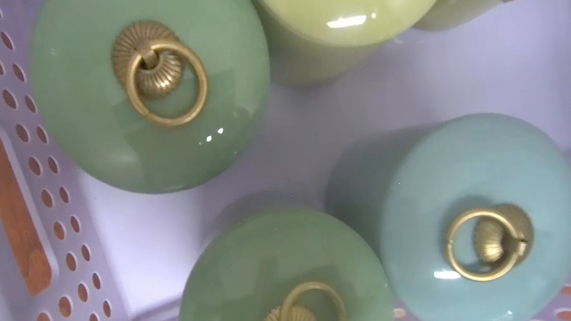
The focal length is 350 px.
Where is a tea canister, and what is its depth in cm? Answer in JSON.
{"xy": [149, 50], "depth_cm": 10.6}
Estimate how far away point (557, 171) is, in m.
0.125
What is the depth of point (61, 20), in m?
0.112
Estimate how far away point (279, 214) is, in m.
0.130
